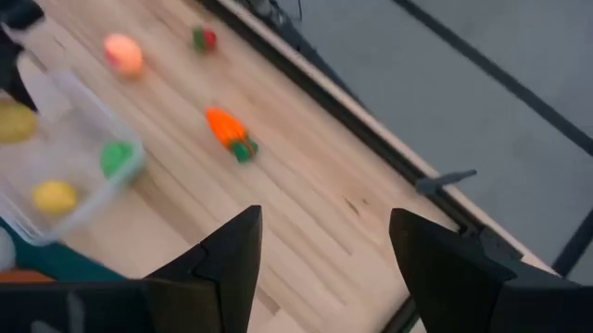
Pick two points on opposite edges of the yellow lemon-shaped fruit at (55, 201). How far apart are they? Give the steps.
Real size ≈ 4.3 cm
Edge pixels: (55, 180), (55, 214)
Apparent size = 214 - 180 = 34 px
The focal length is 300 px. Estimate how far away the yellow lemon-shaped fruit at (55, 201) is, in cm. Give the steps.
Distance = focal length × real size / apparent size = 300 × 4.3 / 34 = 37.9 cm
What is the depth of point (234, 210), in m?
0.420
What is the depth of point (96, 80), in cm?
45.8
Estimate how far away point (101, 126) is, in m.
0.442
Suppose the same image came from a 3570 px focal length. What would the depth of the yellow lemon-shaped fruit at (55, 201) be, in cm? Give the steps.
Distance = focal length × real size / apparent size = 3570 × 4.3 / 34 = 451.5 cm
